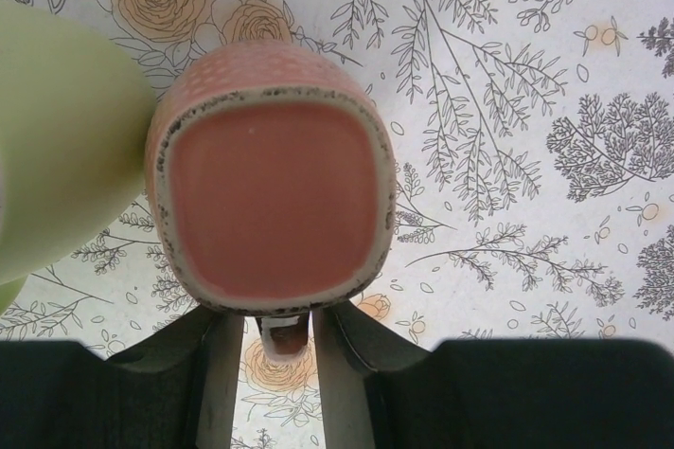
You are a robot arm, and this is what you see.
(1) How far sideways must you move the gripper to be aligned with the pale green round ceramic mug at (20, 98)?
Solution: Estimate: 2 in left.
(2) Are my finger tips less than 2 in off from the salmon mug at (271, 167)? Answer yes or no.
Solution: No.
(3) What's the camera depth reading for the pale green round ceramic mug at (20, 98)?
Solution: It's 3 in away.
